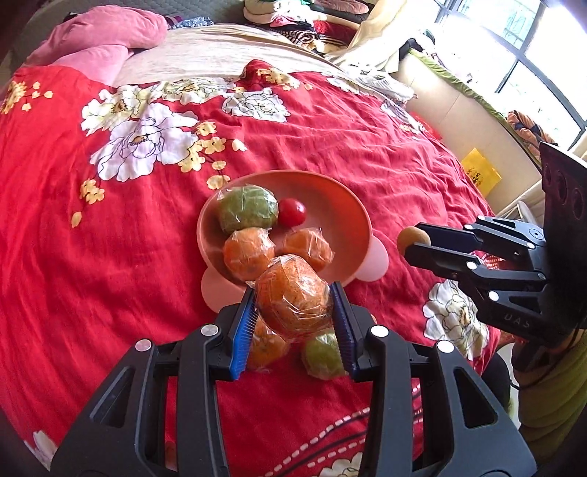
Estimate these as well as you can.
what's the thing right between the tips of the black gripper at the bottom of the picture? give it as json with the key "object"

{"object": "orange fruit wrapped in clear plastic"}

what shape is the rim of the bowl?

the rim of the bowl is round.

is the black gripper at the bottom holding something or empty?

holding something

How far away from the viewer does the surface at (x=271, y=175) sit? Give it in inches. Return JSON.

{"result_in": 8.8}

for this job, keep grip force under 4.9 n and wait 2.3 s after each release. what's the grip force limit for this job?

the grip force should stay under 4.9 n.

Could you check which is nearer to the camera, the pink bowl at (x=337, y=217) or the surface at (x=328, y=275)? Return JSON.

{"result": "surface at (x=328, y=275)"}

